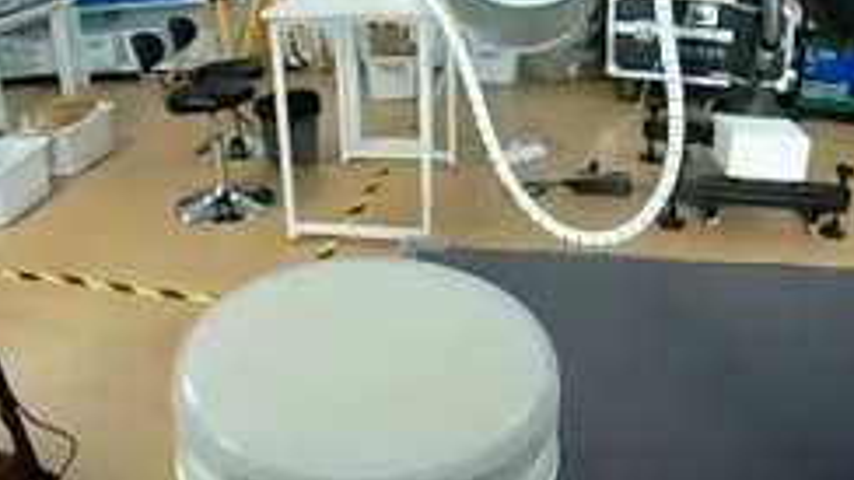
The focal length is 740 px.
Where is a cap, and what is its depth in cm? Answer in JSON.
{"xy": [369, 429], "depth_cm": 7.3}
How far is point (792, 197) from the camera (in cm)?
219.4
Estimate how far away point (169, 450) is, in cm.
147.0
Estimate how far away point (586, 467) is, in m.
0.391
